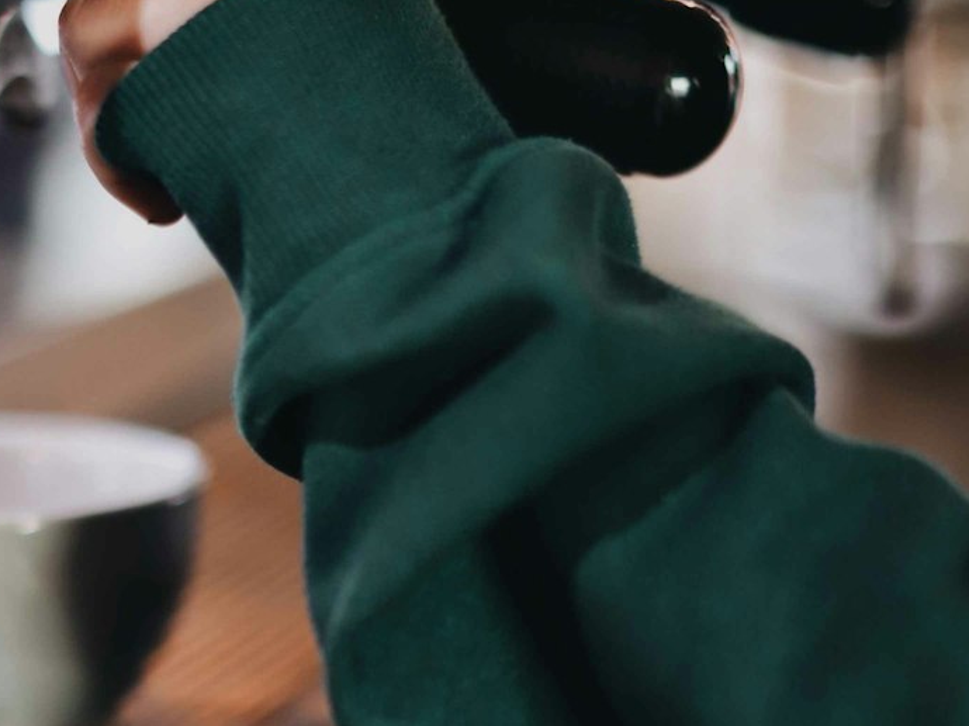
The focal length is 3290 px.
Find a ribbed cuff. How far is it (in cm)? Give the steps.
Position in the image: (301, 116)
Edges: (118, 165), (463, 59)
Apparent span = sqrt((463 - 118)^2 + (165 - 59)^2) = 361 px
Physical span ≈ 7.9 cm
Depth = focal length * physical span / apparent span = 3290 * 7.9 / 361 = 72.0 cm
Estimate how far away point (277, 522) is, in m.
1.157
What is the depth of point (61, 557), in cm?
88.0
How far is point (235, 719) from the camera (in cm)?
93.5
